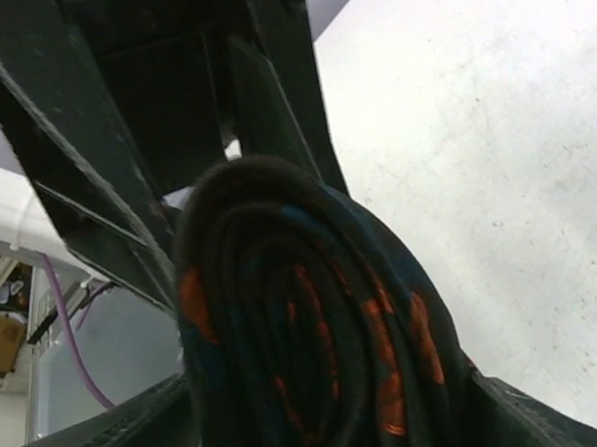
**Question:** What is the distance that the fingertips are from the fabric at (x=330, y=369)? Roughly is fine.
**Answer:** I estimate 4 cm.

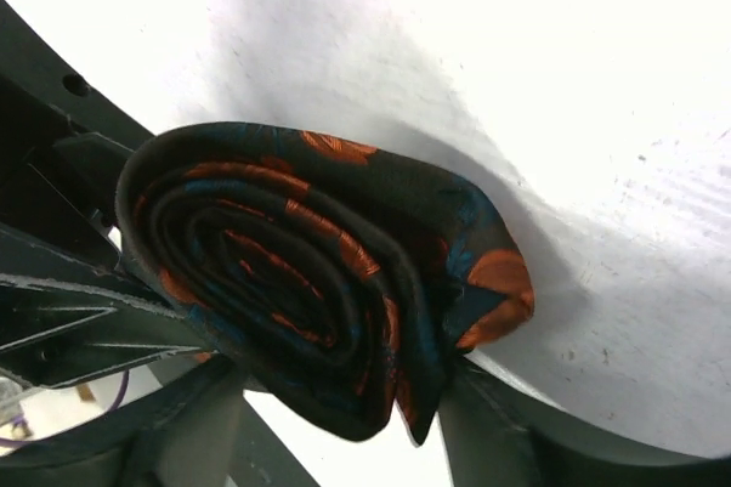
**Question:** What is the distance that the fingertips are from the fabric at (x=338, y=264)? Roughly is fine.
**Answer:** I estimate 3 cm.

